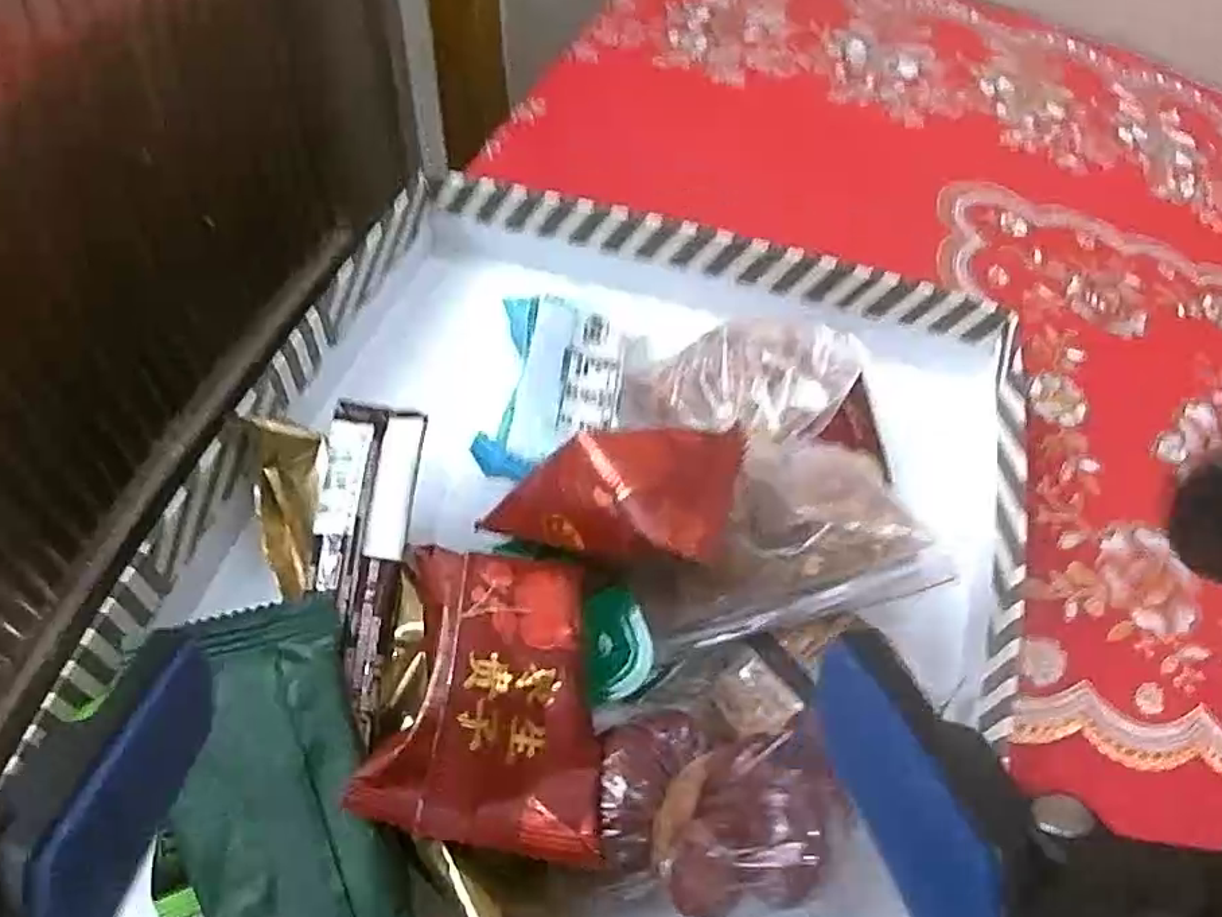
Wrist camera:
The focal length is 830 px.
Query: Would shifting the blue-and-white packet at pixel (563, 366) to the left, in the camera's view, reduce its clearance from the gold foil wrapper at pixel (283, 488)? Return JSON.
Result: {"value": "yes"}
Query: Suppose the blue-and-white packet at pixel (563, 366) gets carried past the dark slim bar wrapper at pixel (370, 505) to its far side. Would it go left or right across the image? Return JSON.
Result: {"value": "left"}
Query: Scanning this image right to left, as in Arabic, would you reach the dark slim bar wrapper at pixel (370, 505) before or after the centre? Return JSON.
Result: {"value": "after"}
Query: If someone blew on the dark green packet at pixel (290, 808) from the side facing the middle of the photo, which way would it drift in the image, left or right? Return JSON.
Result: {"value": "left"}
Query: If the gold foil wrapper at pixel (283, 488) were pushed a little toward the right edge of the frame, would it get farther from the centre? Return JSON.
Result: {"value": "no"}
